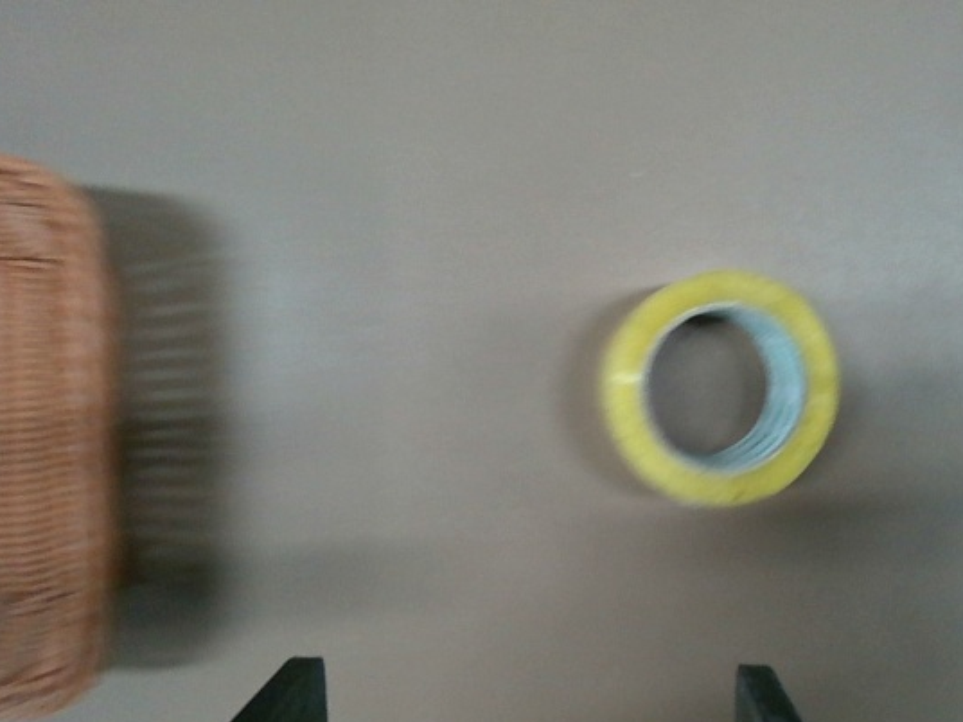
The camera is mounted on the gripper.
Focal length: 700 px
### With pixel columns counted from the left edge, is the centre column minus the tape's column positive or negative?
negative

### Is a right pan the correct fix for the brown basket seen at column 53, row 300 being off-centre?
no

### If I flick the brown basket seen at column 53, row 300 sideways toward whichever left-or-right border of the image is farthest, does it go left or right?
right

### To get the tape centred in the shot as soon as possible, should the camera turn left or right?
right

